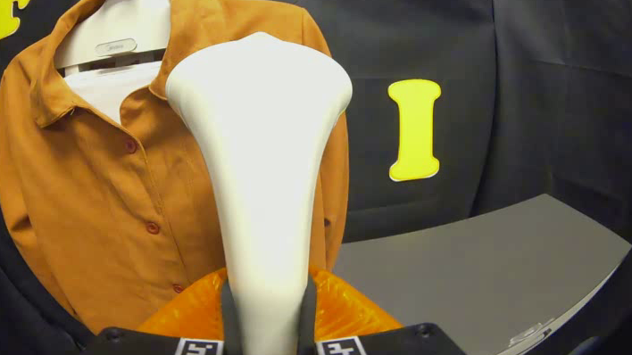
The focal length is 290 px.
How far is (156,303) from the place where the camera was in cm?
29.7

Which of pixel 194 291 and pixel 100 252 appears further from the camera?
pixel 100 252

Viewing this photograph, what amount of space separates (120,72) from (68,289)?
332mm

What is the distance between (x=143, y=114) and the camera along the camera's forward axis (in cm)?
21.9

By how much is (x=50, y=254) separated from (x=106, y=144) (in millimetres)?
201

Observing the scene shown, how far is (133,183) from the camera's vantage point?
9.44 inches

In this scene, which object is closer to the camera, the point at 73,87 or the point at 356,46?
the point at 73,87

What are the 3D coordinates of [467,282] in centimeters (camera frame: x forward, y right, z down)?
(33.6, 21.0, 16.8)

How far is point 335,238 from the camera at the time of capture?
334 mm

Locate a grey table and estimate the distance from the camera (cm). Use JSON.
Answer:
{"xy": [479, 263], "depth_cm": 36.5}

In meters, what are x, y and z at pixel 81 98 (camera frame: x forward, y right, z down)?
(0.200, -0.219, -0.079)

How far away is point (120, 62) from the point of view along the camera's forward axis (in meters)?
0.218

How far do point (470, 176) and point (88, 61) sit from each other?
101.5cm

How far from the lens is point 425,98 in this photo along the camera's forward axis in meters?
0.721

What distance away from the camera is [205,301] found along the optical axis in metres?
0.102

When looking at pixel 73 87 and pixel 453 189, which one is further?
pixel 453 189

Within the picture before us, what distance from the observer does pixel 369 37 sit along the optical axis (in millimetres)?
621

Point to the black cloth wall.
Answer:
[551,58]

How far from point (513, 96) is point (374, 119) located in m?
0.509
